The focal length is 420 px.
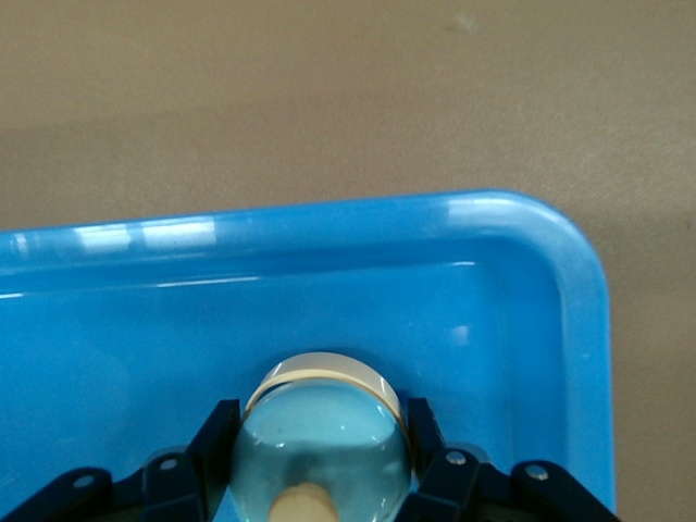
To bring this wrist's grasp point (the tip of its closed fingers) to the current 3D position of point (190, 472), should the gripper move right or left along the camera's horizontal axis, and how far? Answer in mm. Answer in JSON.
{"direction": "left", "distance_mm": 30}

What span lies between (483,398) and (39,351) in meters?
0.180

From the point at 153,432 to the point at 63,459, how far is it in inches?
1.67

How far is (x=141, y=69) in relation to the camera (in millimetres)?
161

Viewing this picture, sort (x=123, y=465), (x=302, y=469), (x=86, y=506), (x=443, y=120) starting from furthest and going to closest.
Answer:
(x=123, y=465) → (x=443, y=120) → (x=302, y=469) → (x=86, y=506)

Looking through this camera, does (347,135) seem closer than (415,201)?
No

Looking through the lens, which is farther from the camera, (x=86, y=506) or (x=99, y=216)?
(x=99, y=216)

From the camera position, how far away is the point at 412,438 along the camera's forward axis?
0.137 m

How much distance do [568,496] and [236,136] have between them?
15.2 centimetres

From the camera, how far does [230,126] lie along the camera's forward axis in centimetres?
16.0

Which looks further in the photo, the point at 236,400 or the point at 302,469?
the point at 236,400

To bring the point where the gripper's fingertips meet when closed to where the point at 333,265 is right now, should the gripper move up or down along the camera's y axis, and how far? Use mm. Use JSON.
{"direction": "up", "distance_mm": 59}

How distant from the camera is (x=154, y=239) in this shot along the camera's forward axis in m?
0.132

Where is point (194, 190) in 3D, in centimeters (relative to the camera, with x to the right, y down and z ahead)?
(-6.1, -2.8, 16.3)

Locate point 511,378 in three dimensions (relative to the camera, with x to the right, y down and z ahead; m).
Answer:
(0.059, 0.043, 0.154)

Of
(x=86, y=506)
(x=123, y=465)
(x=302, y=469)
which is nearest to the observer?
(x=86, y=506)

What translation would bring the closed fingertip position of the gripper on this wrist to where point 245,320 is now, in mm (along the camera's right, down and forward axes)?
(-30, -37, 1)

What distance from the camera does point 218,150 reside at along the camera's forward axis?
0.528ft

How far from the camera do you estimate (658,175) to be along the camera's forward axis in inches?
5.86

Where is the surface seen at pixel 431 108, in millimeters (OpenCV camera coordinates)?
(29, -56, 153)

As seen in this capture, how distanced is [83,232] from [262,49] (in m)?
0.090

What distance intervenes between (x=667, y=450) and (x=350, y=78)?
0.599 feet

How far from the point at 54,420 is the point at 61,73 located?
141 mm

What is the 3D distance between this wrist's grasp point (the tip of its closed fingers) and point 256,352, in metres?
0.036

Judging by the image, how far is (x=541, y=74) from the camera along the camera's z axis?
14.9 centimetres

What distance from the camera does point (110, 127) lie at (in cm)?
16.3

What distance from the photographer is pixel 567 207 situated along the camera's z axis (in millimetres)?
152
